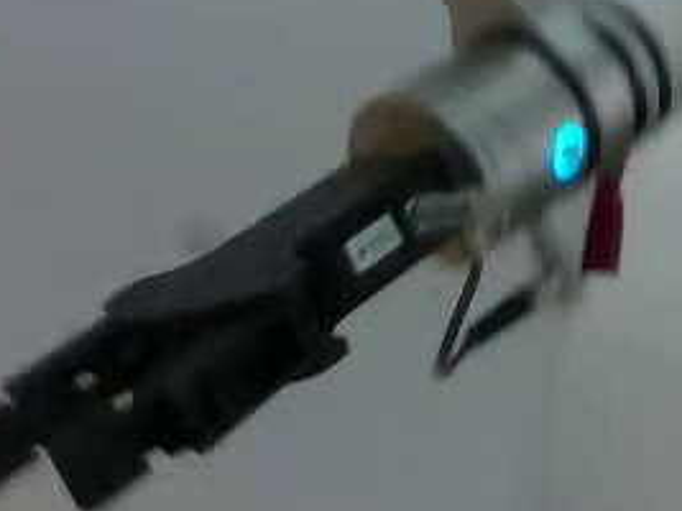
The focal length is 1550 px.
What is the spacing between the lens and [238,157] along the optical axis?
88.2 cm

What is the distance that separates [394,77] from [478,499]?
23.8 centimetres

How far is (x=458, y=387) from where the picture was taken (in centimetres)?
86.9

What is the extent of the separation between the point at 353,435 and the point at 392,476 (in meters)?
0.030

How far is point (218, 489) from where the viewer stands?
2.855ft

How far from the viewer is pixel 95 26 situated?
891 mm

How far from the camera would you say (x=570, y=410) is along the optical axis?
237.6 centimetres

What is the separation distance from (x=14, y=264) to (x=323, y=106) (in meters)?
0.200

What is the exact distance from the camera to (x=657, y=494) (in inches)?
93.18

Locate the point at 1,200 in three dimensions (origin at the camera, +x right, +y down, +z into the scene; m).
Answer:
(-0.196, -0.032, 0.887)

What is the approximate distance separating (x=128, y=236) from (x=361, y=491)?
0.194 metres

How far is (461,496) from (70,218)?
0.269 meters

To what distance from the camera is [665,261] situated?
7.803 ft

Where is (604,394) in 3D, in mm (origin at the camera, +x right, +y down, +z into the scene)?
(388, 207, 2376)

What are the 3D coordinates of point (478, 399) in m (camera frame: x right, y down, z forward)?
(0.075, 0.079, 0.868)

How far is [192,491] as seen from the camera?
2.856 ft

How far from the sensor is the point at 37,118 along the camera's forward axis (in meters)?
0.889
